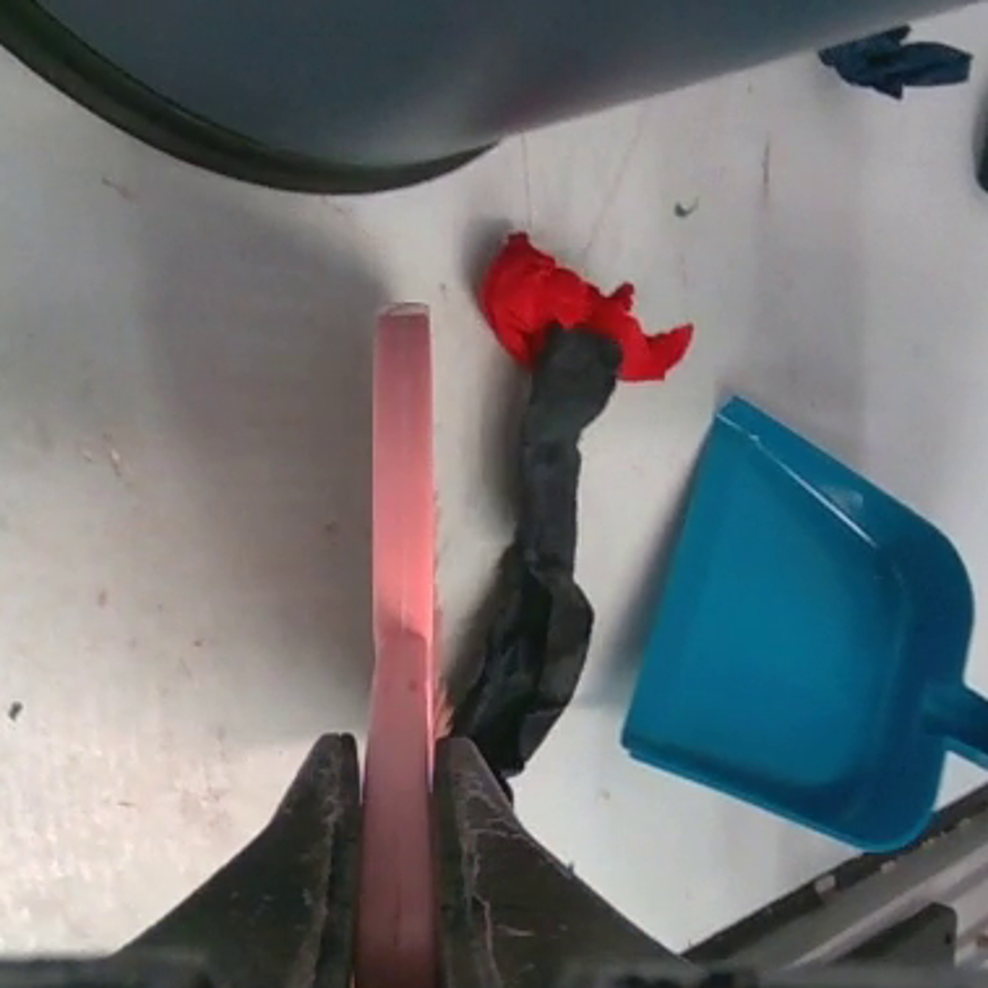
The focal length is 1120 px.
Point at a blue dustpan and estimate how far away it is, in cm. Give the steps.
Location: (801, 705)
Opposite edges: (777, 811), (900, 504)
Apparent size = √((900 − 777)² + (811 − 504)²) = 331 px
Actual size ≈ 11.7 cm
Distance = focal length × actual size ÷ apparent size = 1120 × 11.7 ÷ 331 = 39.6 cm
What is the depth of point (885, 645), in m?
0.40
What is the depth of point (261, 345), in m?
0.26
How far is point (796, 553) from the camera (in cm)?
38.7
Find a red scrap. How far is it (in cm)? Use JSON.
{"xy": [540, 298], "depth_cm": 29.6}
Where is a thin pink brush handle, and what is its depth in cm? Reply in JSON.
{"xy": [394, 924], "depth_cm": 8.8}
